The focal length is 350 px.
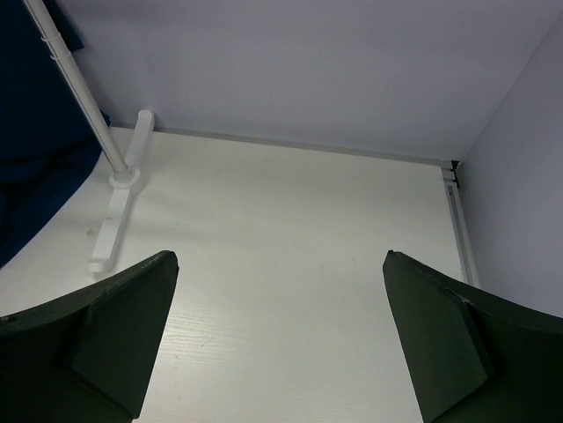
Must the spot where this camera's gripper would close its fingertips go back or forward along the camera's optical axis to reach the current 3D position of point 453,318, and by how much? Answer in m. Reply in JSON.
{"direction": "back", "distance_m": 0.062}

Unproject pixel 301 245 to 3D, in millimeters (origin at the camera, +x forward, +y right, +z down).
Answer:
(578, 38, 59)

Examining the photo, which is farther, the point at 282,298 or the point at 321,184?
the point at 321,184

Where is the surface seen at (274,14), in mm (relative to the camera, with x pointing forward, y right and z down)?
(544, -6, -309)

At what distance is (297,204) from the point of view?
2.061 feet

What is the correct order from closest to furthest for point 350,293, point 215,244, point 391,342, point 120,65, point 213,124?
point 391,342
point 350,293
point 215,244
point 120,65
point 213,124

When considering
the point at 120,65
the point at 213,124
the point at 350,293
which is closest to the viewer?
the point at 350,293

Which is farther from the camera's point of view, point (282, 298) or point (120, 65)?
point (120, 65)

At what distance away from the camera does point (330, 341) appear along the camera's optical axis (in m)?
0.488

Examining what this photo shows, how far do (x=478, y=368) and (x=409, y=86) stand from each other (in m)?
0.620

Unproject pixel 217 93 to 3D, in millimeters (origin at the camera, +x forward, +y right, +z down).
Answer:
(673, -118, -226)

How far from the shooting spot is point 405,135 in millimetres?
694

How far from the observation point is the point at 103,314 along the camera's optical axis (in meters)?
0.090

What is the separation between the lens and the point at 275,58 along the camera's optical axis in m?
0.602

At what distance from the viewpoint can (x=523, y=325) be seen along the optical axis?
0.066 m

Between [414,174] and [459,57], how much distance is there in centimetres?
22.0

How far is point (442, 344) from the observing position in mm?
94

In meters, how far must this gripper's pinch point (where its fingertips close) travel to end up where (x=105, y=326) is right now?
0.075

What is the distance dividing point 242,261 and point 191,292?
9.1cm

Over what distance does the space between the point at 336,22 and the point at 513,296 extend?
19.53 inches

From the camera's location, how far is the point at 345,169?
68.5cm

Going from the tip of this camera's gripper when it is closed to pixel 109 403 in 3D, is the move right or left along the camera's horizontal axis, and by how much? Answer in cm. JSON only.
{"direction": "left", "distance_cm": 4.6}

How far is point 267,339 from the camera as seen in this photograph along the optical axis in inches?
19.09

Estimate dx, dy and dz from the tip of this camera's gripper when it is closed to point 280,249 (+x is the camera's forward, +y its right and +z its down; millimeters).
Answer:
(422, 3, 44)

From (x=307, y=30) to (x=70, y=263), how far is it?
529 millimetres

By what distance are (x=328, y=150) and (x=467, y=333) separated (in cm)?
67.0
